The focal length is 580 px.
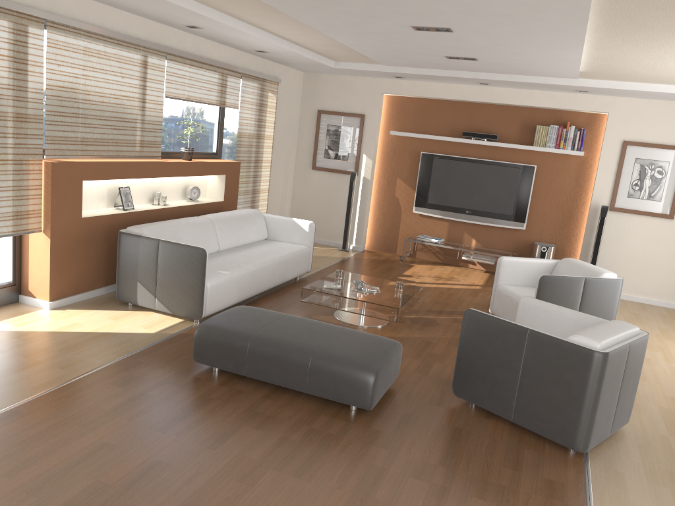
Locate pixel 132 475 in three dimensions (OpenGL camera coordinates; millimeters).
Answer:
(-958, -1041, -2736)

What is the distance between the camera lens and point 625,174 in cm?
734

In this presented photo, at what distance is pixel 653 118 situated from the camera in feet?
23.4

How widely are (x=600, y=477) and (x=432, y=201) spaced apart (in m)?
5.60

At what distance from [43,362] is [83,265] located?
143 centimetres

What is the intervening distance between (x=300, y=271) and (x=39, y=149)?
2920mm

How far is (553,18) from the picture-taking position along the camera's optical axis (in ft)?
11.8

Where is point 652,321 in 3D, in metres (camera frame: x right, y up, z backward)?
(3.56, -0.78, -6.60)

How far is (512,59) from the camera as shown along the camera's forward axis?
535 centimetres

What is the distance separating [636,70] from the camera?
18.6 ft

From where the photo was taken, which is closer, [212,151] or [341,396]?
[341,396]

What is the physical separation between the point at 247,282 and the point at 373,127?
3.91m

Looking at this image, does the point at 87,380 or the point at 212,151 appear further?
the point at 212,151

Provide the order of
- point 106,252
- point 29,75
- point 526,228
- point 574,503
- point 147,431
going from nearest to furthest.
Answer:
1. point 574,503
2. point 147,431
3. point 29,75
4. point 106,252
5. point 526,228

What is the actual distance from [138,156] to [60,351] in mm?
2267

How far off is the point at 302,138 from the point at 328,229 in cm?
144

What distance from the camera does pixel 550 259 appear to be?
5.97 metres

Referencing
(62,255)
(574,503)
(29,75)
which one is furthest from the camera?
(62,255)

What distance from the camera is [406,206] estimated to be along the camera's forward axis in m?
8.67

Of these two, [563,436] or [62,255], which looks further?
[62,255]

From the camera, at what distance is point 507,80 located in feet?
22.7

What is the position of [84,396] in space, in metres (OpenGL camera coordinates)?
(-1.48, -0.84, -3.42)

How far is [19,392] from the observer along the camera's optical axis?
11.1 ft
